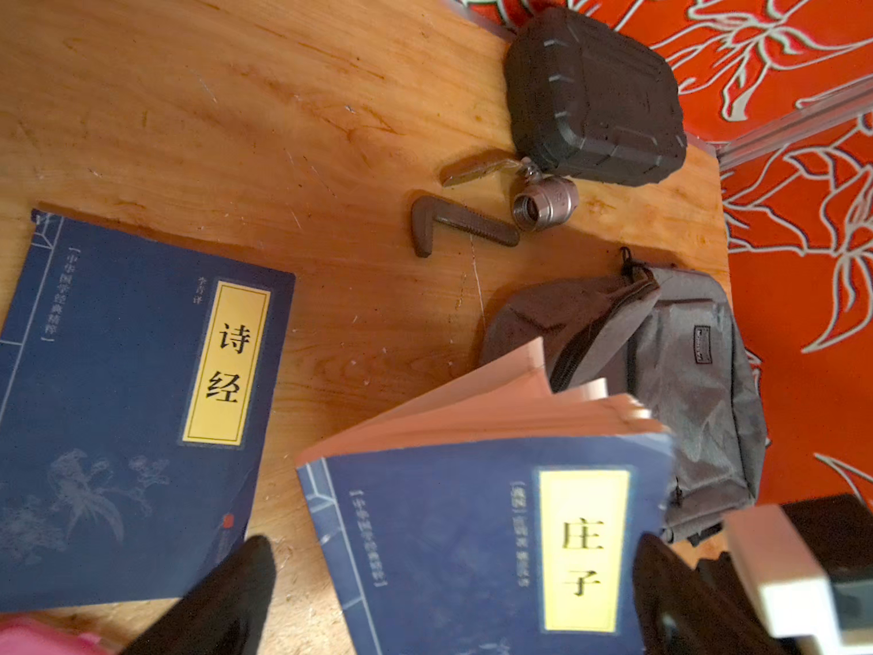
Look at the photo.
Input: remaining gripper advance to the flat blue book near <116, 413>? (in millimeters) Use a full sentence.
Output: To be level with the flat blue book near <116, 413>, the gripper must still advance 114 mm.
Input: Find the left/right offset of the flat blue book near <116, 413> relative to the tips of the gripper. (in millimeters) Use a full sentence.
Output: The side offset from the fingertips to the flat blue book near <116, 413> works out to 183 mm to the left.
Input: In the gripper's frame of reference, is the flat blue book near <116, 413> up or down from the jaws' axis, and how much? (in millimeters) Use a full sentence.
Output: The TCP, moving up or down in the end effector's frame to center on the flat blue book near <116, 413>, needs to go 46 mm down.
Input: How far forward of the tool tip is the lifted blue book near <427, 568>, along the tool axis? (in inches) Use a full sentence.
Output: The forward offset of the lifted blue book near <427, 568> from the gripper's fingertips along the gripper's pointing direction is 1.7 in.
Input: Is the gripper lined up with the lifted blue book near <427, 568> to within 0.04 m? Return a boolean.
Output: false
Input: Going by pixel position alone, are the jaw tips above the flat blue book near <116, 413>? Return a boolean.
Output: False.
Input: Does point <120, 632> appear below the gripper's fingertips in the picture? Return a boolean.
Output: True.
